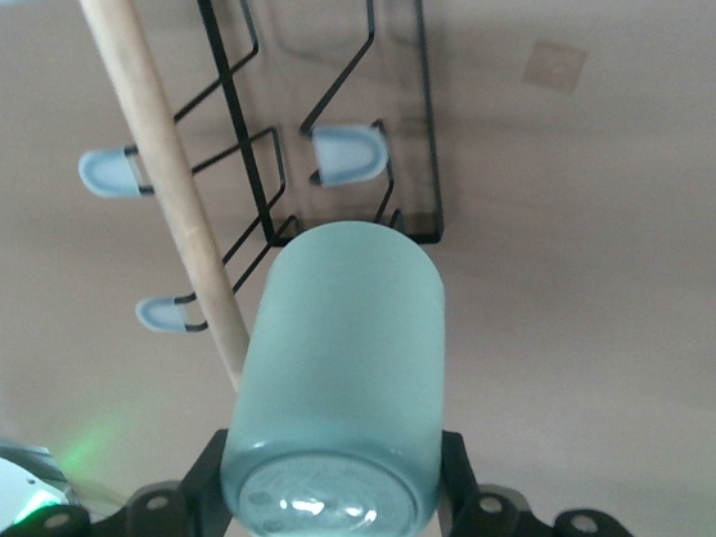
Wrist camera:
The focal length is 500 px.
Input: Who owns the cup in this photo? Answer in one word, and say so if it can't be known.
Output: Unknown
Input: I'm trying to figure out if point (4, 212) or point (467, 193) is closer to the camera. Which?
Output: point (467, 193)
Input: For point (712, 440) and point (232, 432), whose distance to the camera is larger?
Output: point (712, 440)
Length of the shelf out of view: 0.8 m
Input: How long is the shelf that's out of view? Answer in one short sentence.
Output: The shelf is 0.8 m long.
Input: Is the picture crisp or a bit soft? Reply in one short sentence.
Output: The picture is a bit soft and grainy.
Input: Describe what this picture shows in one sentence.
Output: A pale blue-green cup is held between dark gripper fingers, with a light wooden stick and a black wire rack with pale blue tips behind it against a plain light surface.
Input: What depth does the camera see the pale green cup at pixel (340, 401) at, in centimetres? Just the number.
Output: 12.7
